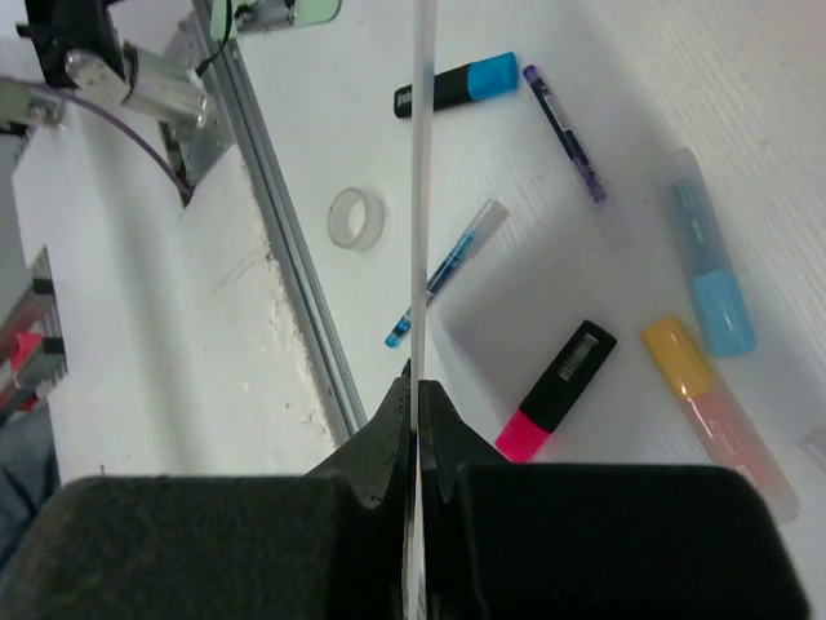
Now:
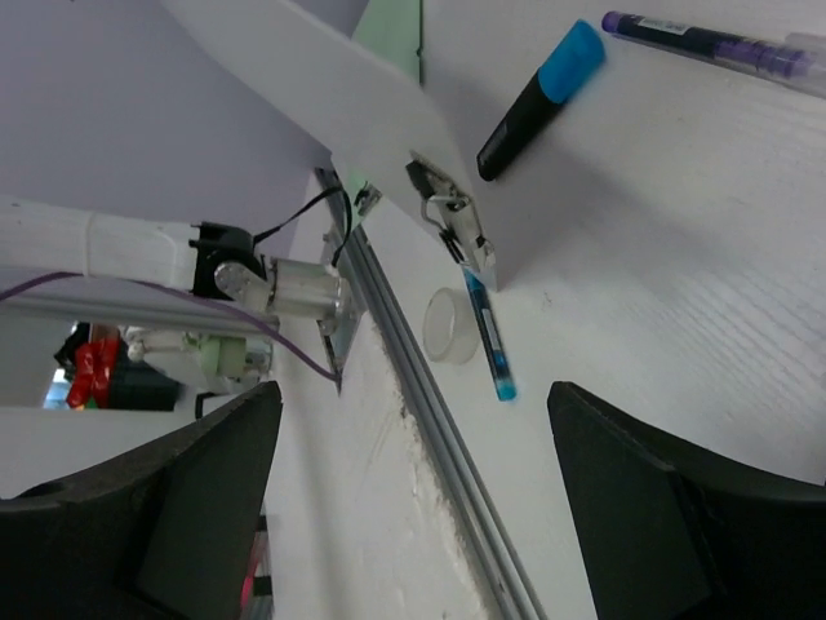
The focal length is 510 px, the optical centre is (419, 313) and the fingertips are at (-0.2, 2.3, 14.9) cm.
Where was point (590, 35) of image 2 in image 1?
[513, 68]
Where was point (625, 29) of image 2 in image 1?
[535, 89]
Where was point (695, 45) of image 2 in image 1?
[566, 144]
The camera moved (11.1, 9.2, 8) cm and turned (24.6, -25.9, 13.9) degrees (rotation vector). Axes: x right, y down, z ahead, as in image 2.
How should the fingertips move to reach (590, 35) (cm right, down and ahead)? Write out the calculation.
In image 1: (513, 68)
Lens distortion: small
Corrected for the turn = (513, 68) rotated by (-24.6, 25.9, -13.9) degrees = (720, 240)
Disparity in y = 240 − 35 = 205 px
Pixels from centre = 240 − 313 = -73 px
Depth = (focal length × move down − pixels from centre × move ahead) / disparity = (510 × 9.2 − (-73) × 8) / 205 = (4692 − (-584)) / 205 = 5276 / 205 = 25.7 cm
Right of the camera ≈ 8.7 cm
Down from the camera ≈ -14.2 cm
From the fingertips = (right, down, depth) − fingertips = (8.7, -14.2, 25.7) − (-0.2, 2.3, 14.9) = (8.9, -16.5, 10.8) cm
Between the fingers? no
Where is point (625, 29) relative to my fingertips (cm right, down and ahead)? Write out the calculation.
In image 1: (535, 89)
Lens distortion: small
Corrected for the turn = (535, 89) rotated by (-24.6, 25.9, -13.9) degrees = (755, 250)
Disparity in y = 250 − 29 = 221 px
Pixels from centre = 250 − 313 = -63 px
Depth = (focal length × move down − pixels from centre × move ahead) / disparity = (510 × 9.2 − (-63) × 8) / 221 = (4692 − (-504)) / 221 = 5196 / 221 = 23.5 cm
Right of the camera ≈ 9.6 cm
Down from the camera ≈ -13.3 cm
From the fingertips = (right, down, depth) − fingertips = (9.6, -13.3, 23.5) − (-0.2, 2.3, 14.9) = (9.8, -15.6, 8.6) cm
Between the fingers? no
